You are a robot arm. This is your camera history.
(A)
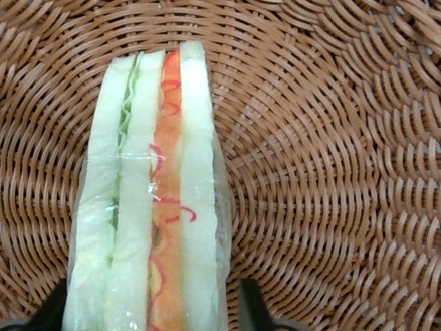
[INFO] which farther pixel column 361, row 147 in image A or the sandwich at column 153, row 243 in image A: pixel column 361, row 147 in image A
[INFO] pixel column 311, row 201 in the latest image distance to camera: 22 centimeters
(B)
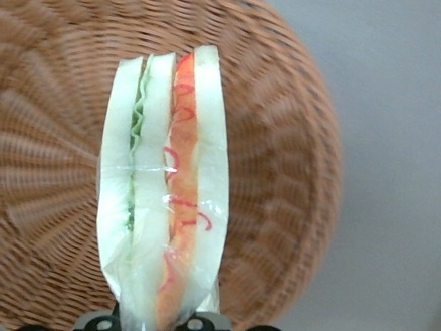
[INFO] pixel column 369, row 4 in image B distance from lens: 28 centimeters
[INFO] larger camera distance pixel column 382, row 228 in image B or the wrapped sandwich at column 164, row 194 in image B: pixel column 382, row 228 in image B
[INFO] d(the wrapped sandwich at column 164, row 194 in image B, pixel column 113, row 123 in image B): 3 centimeters
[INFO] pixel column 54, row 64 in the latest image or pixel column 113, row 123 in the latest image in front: pixel column 113, row 123 in the latest image
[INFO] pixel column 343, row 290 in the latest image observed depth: 33 centimeters
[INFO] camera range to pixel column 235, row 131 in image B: 28 centimeters
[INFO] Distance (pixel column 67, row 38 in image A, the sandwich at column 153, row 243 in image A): 13 centimeters
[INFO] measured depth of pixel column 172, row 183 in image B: 14 centimeters
